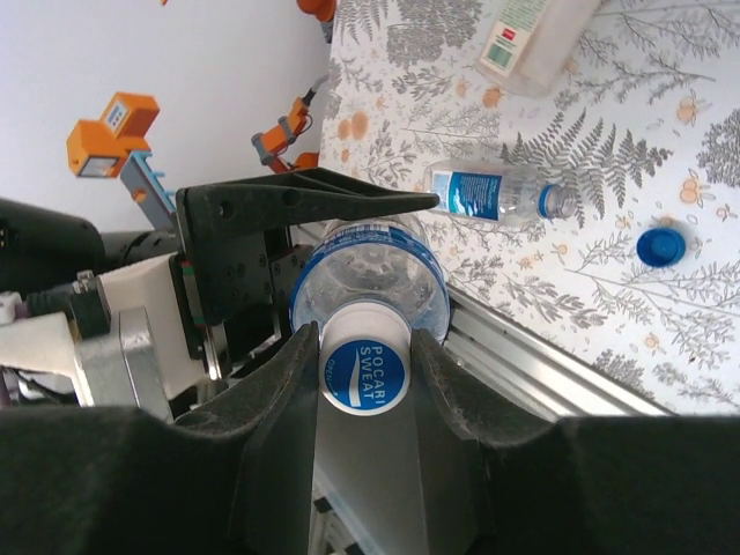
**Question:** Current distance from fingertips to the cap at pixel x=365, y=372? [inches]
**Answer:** 0.7 in.

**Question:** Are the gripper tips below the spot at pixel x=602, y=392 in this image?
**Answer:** No.

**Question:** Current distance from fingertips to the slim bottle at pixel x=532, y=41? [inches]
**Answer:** 12.8 in.

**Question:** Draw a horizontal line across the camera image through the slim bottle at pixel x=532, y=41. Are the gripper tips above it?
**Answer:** No.

